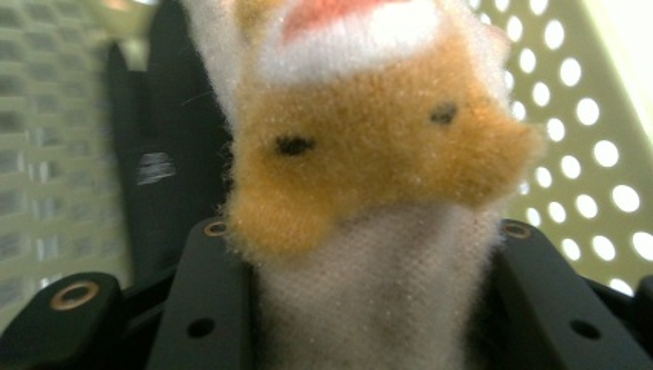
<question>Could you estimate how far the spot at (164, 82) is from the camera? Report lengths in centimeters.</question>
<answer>~16.0 centimeters</answer>
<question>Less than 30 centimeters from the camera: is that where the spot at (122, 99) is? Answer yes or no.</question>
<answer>yes</answer>
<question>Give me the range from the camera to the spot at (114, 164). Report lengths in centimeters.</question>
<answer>~15.9 centimeters</answer>
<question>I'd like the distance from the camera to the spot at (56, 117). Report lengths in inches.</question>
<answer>~5.6 inches</answer>
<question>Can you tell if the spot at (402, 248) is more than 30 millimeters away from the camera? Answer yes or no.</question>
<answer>yes</answer>
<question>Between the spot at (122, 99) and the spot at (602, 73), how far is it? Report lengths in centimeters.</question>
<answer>~19.2 centimeters</answer>
